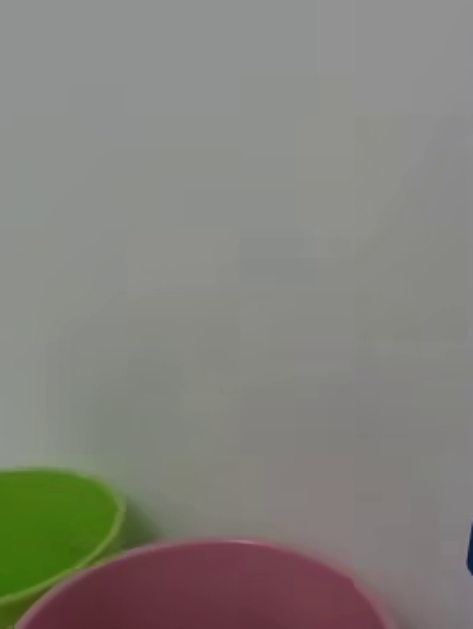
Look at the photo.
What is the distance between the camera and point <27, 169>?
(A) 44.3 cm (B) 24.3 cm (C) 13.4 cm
A

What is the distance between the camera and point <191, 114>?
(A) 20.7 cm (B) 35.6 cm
B

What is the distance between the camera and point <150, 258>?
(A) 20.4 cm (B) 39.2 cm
B

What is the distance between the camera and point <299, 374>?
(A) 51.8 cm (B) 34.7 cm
B

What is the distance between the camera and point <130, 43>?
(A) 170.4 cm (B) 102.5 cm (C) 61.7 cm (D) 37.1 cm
D

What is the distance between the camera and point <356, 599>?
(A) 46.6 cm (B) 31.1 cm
B

